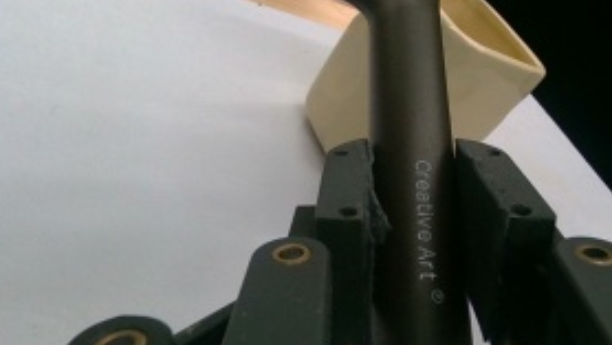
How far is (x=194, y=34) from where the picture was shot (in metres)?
0.315

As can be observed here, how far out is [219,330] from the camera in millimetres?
71

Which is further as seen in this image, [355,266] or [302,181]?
[302,181]

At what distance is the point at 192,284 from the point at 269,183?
0.076m

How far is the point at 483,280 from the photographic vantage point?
7.8 cm

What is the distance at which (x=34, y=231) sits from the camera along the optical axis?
180 mm

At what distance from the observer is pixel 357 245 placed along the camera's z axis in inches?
2.91

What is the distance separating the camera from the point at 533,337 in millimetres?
75

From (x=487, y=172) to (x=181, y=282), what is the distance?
14.3 cm

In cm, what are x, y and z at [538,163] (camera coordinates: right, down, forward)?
(23.3, -0.9, 45.5)

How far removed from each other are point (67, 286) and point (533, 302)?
0.154 meters

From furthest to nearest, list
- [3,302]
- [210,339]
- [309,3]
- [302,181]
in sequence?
1. [309,3]
2. [302,181]
3. [3,302]
4. [210,339]

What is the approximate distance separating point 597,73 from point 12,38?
139.8 centimetres

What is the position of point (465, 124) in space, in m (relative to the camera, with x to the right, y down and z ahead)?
(0.086, -0.026, 0.250)

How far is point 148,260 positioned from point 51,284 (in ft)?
0.109

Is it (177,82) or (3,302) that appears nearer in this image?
(3,302)

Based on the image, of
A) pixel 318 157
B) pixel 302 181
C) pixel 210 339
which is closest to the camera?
pixel 210 339

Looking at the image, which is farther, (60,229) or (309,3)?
(309,3)

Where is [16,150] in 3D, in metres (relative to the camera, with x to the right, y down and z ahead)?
(-0.111, -0.008, 0.199)

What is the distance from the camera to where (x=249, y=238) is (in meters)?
0.223

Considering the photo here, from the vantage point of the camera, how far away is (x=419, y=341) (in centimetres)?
7.7

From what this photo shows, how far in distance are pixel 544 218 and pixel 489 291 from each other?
0.60 inches

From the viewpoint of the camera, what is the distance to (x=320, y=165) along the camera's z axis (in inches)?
11.25
